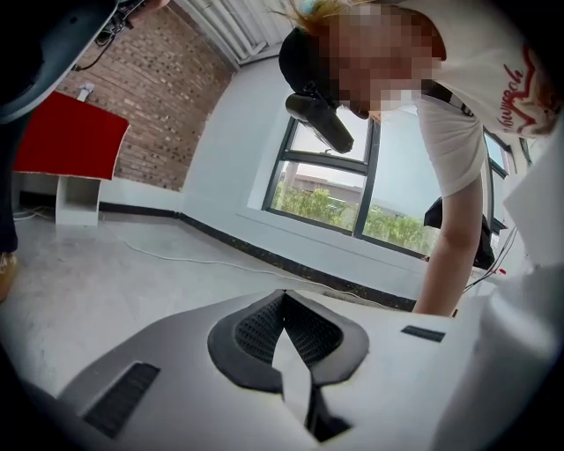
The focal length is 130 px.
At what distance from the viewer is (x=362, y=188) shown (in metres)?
1.131

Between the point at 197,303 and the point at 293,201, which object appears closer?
the point at 197,303

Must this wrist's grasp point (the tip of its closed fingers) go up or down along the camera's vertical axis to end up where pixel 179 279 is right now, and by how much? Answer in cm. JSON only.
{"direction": "down", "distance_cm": 20.5}

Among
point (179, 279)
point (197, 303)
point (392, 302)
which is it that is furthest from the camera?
point (392, 302)

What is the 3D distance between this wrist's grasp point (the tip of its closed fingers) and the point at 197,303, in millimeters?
516

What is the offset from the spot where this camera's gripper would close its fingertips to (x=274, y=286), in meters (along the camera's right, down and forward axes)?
(-0.068, 0.305, 0.592)

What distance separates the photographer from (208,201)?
4.222 ft

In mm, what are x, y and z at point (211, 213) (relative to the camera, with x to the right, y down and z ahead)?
(-750, -99, 1255)

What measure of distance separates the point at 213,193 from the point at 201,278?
3.210 ft

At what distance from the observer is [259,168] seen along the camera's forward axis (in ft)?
3.669

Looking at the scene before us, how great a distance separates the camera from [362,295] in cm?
76.0

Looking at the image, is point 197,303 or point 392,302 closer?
point 197,303

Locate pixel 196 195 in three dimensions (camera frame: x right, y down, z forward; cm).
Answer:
(-103.0, -33.0, 136.7)

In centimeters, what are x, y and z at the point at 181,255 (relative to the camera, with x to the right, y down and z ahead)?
(-64.1, 19.8, 69.2)

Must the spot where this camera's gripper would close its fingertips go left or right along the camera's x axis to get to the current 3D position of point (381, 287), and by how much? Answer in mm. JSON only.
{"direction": "right", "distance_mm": 660}

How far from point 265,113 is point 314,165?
754 mm

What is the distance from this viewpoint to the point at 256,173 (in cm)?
110.5

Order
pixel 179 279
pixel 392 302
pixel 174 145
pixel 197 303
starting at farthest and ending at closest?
pixel 174 145 > pixel 392 302 > pixel 179 279 > pixel 197 303

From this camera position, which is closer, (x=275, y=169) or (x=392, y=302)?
(x=392, y=302)

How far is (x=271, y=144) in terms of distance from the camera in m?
1.169

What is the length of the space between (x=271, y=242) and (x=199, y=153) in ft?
4.978

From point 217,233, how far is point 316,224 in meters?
0.965

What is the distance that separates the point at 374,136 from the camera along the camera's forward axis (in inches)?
41.47

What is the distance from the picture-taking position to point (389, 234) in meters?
1.026

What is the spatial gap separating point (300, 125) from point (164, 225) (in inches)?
72.45

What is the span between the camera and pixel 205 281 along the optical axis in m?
0.552

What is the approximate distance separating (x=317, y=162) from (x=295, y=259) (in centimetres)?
96.6
